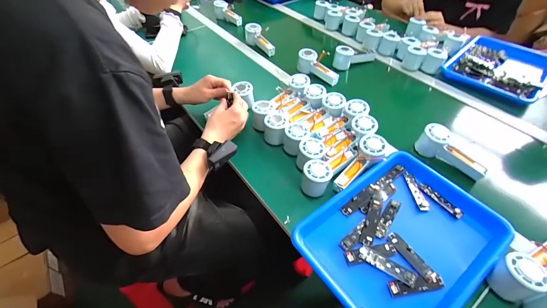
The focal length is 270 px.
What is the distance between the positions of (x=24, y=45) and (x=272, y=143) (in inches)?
18.69

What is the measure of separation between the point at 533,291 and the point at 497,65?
2.748ft

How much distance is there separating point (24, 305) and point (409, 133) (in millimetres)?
1441

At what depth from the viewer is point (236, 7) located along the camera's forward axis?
138.9 centimetres

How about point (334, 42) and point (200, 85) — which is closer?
point (200, 85)

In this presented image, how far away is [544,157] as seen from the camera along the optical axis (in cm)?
72.2

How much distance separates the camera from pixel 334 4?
111.5cm

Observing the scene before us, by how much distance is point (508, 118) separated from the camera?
71.6 centimetres

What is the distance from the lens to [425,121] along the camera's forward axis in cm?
100.1

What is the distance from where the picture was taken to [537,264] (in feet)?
1.324

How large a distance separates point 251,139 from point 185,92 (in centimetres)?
20.3

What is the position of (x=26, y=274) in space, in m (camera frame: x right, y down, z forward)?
(-0.890, 0.434, 0.954)

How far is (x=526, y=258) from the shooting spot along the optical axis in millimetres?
412

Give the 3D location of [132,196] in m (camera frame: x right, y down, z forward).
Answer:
(-0.170, 0.051, 0.321)

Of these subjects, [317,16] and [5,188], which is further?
[317,16]

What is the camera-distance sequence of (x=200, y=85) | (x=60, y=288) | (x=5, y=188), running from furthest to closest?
(x=60, y=288) > (x=200, y=85) > (x=5, y=188)

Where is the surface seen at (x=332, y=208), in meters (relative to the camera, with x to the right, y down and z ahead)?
(0.119, 0.109, 0.530)

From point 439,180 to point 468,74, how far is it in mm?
507

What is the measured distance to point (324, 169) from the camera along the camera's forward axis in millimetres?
542

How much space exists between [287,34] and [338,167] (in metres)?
0.980

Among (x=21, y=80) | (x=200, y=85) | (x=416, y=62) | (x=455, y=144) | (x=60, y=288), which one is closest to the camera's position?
(x=21, y=80)

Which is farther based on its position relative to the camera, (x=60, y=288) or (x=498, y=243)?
(x=60, y=288)

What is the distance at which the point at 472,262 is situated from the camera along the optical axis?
1.543ft
